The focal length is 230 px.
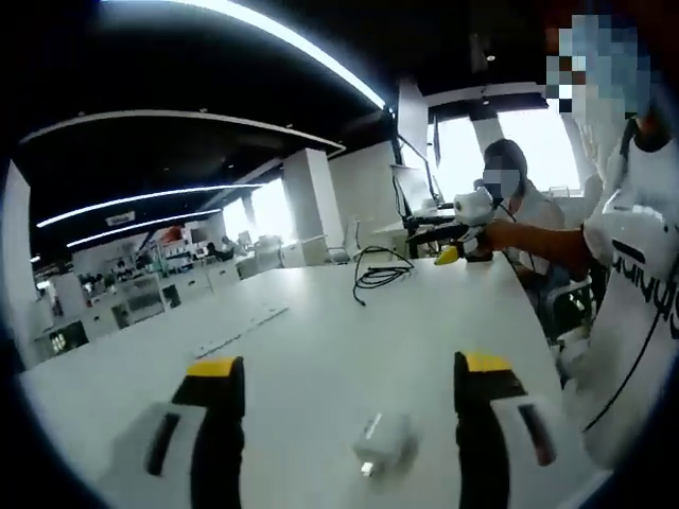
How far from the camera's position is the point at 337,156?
18.583 ft

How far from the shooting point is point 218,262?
3.197 m

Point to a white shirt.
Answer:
(637, 297)

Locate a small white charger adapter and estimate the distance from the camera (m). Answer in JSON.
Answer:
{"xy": [382, 442], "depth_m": 0.126}

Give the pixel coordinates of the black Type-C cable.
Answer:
[379,275]

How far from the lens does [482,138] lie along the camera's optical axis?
3.789 meters

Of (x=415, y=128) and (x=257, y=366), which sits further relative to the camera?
(x=415, y=128)

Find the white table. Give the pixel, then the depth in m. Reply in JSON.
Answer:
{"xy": [318, 350], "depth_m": 0.354}

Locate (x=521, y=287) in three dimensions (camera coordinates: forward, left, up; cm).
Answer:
(36.9, -38.4, -7.3)

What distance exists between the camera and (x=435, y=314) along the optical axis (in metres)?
0.389

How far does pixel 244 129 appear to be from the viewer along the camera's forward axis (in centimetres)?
310.2

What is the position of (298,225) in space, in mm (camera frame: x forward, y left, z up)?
(4988, 1035, 655)

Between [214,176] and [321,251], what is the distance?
3296 millimetres

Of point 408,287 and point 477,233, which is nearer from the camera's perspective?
point 477,233

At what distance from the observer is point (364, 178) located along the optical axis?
5426mm

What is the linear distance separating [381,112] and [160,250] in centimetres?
608.5

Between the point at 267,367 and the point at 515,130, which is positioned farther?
the point at 515,130

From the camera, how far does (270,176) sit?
18.609 ft

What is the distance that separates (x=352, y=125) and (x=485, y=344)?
16.013 feet

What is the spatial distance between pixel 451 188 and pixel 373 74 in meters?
2.950

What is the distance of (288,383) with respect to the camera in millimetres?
273
